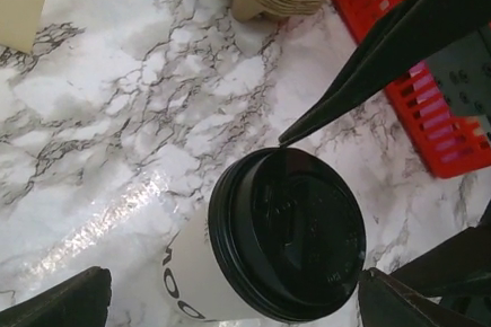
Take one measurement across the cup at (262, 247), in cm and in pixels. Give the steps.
Actual size: about 7.8 cm
Endpoints: (262, 317), (264, 149)
Size in pixels = sqrt((264 - 262)^2 + (317 - 149)^2) = 168 px
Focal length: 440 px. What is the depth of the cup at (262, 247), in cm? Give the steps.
Depth = focal length * actual size / size in pixels = 440 * 7.8 / 168 = 20.4 cm
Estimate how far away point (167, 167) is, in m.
0.321
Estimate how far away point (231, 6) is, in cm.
41.0
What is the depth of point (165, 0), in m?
0.372
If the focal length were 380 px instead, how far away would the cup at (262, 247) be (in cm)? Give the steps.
Depth = focal length * actual size / size in pixels = 380 * 7.8 / 168 = 17.6 cm
